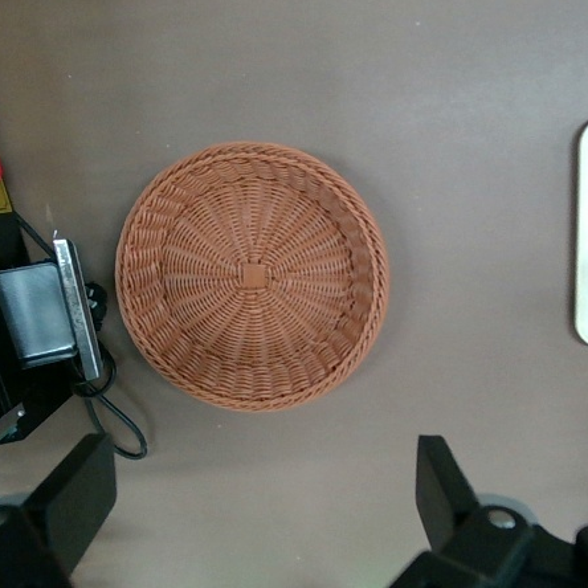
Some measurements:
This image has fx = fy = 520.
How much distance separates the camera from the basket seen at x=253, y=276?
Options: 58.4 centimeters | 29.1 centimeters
58.4 centimeters
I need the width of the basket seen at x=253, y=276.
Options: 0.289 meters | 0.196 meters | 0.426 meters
0.289 meters
